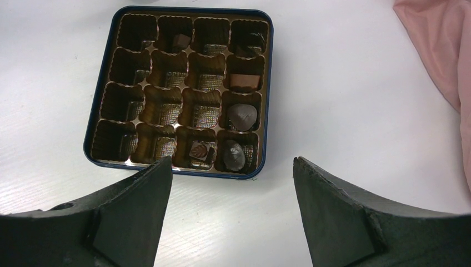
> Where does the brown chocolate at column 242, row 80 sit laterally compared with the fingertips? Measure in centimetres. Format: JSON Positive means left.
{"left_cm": -1.2}
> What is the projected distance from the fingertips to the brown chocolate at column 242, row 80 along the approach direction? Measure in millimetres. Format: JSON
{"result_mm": 144}
